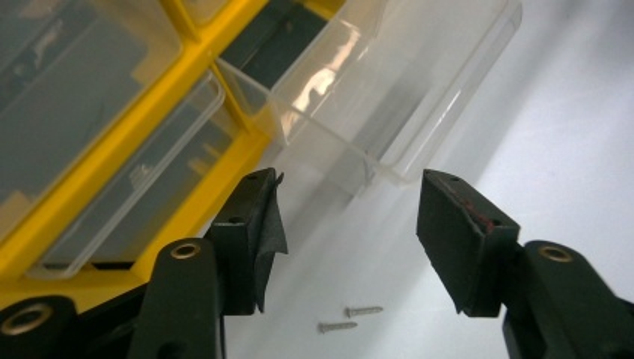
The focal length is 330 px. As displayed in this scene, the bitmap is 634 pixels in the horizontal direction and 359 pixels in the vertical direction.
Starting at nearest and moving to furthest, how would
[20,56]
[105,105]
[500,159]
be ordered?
1. [20,56]
2. [105,105]
3. [500,159]

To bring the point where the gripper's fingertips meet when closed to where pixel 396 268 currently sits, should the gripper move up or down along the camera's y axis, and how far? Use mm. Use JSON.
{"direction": "down", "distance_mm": 55}

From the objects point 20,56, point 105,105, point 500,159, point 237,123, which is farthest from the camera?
point 500,159

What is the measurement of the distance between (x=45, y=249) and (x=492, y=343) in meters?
0.255

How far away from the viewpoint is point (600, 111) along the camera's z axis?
10.18 inches

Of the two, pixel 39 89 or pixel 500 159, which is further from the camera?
pixel 500 159

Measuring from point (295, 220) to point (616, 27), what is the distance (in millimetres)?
321

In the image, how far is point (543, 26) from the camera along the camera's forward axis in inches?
11.10

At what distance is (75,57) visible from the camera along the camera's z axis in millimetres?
108

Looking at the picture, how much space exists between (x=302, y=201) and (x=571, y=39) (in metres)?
0.270

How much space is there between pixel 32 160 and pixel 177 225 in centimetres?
10.9

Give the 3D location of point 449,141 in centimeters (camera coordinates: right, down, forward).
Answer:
(10.4, -3.0, 25.5)

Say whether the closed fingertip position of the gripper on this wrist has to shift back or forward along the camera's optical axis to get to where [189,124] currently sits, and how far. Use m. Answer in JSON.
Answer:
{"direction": "forward", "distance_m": 0.041}

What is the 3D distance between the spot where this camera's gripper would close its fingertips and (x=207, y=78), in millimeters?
91

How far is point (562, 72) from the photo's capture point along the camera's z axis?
0.883ft

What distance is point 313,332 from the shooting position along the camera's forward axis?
0.719 ft

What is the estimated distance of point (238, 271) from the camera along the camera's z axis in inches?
2.96

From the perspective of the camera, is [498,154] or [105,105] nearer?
[105,105]

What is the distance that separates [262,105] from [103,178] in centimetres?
8.0

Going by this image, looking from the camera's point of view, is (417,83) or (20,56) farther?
(417,83)

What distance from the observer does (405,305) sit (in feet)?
0.731

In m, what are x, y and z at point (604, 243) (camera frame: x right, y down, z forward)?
(0.206, 0.045, 0.231)

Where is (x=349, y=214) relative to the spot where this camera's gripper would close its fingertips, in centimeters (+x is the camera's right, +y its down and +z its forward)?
(1.4, 1.8, 12.7)

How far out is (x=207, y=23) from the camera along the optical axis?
14.1cm

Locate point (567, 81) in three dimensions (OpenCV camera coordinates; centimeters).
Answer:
(20.7, -8.2, 26.7)

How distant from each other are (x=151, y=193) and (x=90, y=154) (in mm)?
60

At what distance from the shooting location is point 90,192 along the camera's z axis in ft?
0.428
